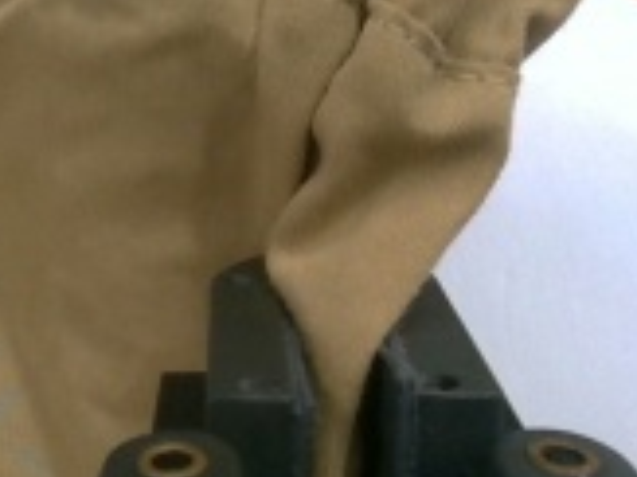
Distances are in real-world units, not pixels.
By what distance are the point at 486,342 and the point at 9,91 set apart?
0.15 meters

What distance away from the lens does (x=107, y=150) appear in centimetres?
10.3

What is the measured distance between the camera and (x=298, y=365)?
0.262 ft

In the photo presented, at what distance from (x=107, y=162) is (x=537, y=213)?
0.566 ft

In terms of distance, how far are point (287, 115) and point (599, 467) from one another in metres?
0.05

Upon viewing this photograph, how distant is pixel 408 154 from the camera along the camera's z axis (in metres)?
0.09

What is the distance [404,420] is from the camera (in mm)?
77

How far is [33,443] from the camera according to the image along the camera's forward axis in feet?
0.45

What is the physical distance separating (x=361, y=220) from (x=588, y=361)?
14.9 cm

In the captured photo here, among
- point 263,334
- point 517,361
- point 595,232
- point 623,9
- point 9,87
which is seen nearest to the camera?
point 263,334

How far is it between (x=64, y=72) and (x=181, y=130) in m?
0.02

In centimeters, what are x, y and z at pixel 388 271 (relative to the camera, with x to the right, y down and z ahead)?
(0.7, 0.3, 8.8)

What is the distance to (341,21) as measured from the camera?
0.288 feet

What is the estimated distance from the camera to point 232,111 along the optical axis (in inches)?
3.77

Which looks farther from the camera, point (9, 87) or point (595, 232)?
point (595, 232)

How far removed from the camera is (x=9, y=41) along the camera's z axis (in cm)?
10.4

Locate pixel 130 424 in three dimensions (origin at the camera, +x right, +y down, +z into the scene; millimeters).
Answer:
(-27, 27, 120)

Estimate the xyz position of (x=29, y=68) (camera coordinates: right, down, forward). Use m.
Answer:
(-0.036, -0.021, 0.104)

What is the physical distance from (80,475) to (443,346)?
0.231ft

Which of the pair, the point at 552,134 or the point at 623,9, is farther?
the point at 623,9

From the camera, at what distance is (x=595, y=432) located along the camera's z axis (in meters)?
0.21

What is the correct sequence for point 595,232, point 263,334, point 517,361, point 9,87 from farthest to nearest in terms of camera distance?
point 595,232, point 517,361, point 9,87, point 263,334
